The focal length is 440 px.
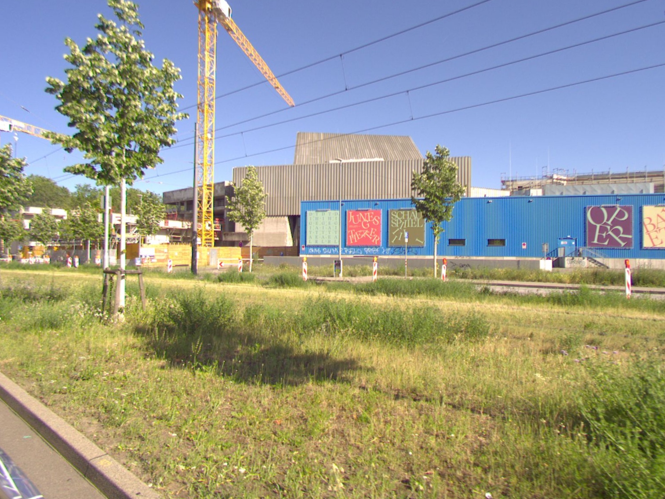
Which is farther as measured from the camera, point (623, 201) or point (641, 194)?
point (641, 194)

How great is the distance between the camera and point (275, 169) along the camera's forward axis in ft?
259

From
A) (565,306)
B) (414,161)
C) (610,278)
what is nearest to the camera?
(565,306)

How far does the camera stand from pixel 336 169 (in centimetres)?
7559

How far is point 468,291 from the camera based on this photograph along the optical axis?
1512cm

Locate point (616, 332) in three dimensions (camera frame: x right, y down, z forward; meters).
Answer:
(5.35, 1.51, 8.12)

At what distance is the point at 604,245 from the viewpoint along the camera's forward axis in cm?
4597

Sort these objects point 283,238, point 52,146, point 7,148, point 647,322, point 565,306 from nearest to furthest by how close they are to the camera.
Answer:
point 52,146
point 647,322
point 565,306
point 7,148
point 283,238

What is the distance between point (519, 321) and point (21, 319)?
10187 mm

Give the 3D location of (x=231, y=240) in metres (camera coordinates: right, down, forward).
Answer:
(-18.27, -1.64, 80.48)

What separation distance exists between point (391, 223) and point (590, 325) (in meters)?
44.3

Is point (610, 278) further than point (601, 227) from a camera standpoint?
No

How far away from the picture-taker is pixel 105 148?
8772 millimetres

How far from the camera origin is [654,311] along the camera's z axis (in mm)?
10725

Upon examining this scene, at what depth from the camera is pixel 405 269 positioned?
33.7 m

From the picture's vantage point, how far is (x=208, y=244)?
75.9 meters

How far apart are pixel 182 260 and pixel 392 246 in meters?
27.0

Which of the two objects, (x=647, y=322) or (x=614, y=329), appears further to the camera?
(x=647, y=322)

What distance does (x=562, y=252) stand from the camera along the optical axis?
150 ft

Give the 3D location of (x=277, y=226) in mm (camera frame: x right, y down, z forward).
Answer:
(-9668, -3993, 78782)

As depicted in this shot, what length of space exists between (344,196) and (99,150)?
6648cm

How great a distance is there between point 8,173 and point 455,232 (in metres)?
43.1

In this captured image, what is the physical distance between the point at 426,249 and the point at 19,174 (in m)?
41.9
